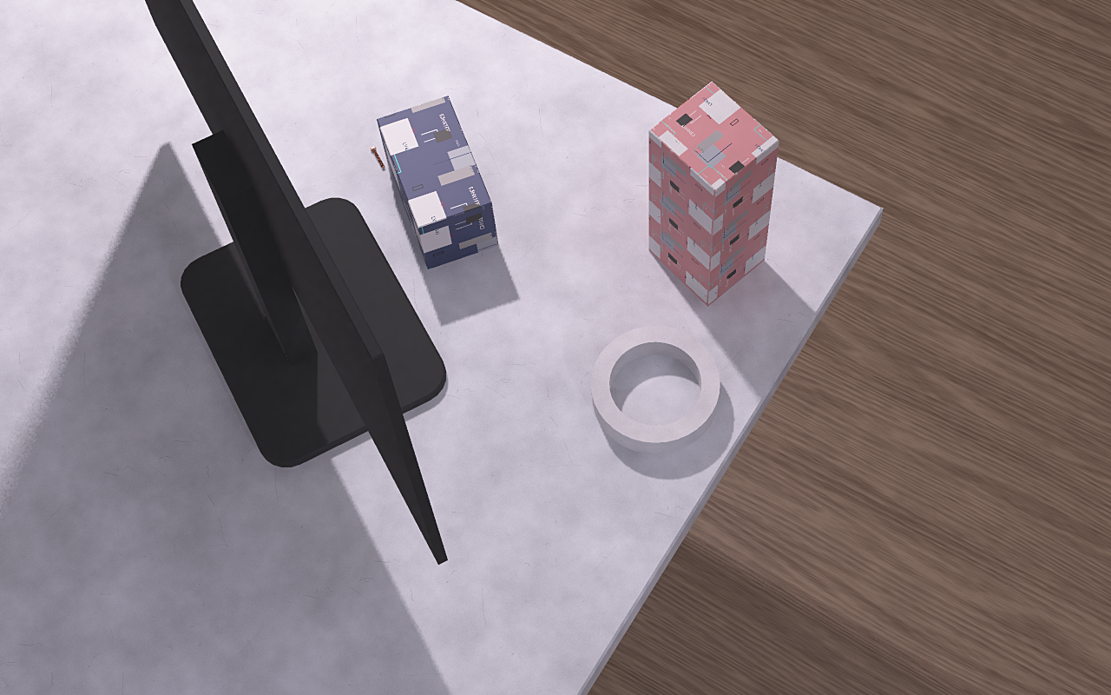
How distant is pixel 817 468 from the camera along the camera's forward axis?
2.206 metres

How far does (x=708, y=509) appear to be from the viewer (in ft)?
7.181

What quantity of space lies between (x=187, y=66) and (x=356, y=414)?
1.036ft

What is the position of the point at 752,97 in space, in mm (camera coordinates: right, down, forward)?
(277, -352, 2457)

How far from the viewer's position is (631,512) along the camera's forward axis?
4.639 feet

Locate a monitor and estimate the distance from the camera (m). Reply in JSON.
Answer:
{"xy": [280, 256], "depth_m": 1.355}

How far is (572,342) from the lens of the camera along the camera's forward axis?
1.485 meters

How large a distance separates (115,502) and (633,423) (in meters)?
0.432

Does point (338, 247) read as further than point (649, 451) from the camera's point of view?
Yes

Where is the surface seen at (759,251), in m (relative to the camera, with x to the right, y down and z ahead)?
(0.174, -0.082, 1.486)

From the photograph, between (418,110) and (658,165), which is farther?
(418,110)

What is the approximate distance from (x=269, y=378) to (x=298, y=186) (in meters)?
0.195

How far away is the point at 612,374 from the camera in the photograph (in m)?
1.454

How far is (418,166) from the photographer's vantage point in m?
1.483

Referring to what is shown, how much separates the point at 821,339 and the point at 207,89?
121.7cm

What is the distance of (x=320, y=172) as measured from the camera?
1572 mm

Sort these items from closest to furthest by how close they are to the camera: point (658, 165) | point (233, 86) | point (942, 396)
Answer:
1. point (233, 86)
2. point (658, 165)
3. point (942, 396)

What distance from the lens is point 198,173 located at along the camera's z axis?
1.578 metres
